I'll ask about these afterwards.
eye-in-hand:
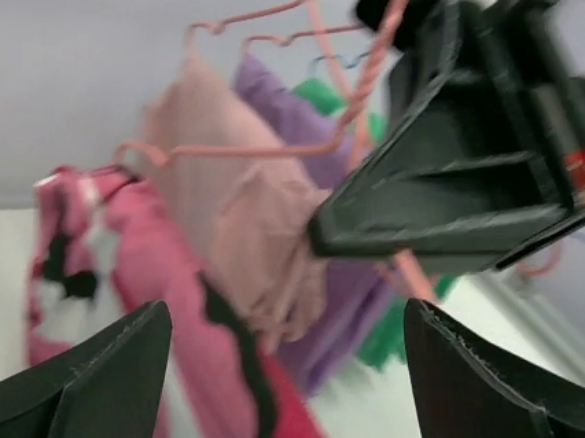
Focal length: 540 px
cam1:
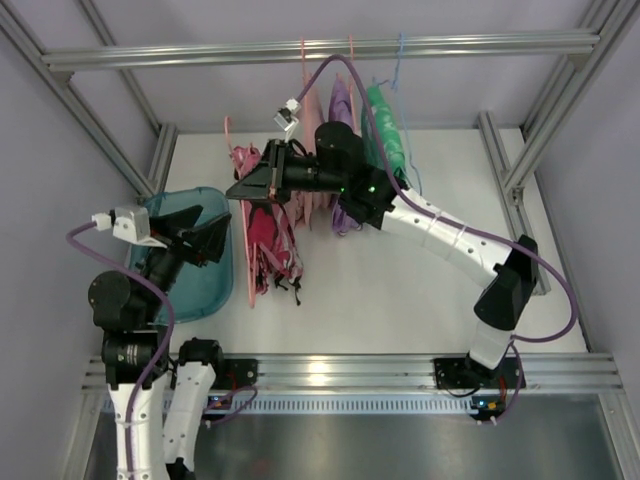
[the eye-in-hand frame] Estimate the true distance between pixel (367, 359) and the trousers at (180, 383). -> About 37.7 cm.
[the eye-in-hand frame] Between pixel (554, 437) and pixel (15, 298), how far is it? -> About 63.2 cm.
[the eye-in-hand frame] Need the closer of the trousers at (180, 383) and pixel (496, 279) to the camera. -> The trousers at (180, 383).
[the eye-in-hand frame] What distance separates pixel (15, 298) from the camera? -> About 59.1 cm.
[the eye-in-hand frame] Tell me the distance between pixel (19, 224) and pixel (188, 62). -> About 34.2 cm.
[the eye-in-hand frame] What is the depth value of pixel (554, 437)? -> About 6.4 cm.
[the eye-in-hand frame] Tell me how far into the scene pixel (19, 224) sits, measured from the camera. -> About 68.4 cm.
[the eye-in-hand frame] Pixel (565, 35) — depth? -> About 93.9 cm.
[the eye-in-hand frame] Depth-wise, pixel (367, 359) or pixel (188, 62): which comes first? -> Pixel (188, 62).
